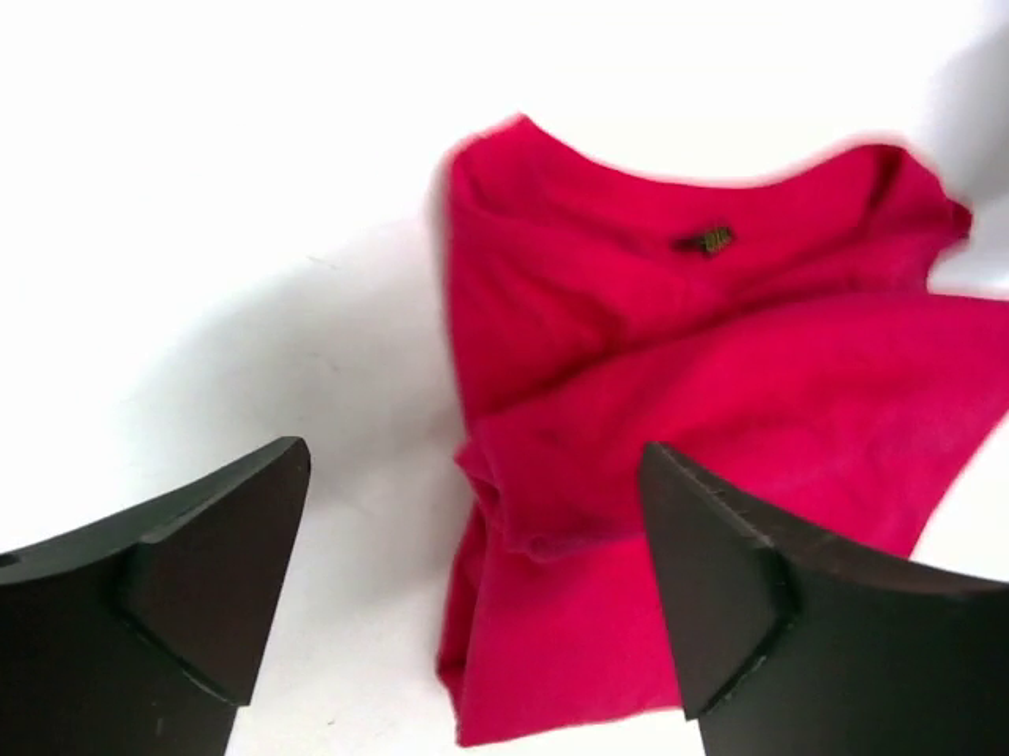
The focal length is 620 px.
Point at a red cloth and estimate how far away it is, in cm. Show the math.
Pixel: (793, 358)
Endpoints: (468, 431), (980, 440)
Size in pixels = √((980 - 468)² + (440 - 431)²) = 512 px
Physical size ≈ 19.4 cm
Depth = focal length × physical size / size in pixels = 620 × 19.4 / 512 = 23.5 cm
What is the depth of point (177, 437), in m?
0.225
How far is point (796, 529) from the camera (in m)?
0.090
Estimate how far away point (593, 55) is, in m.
0.218
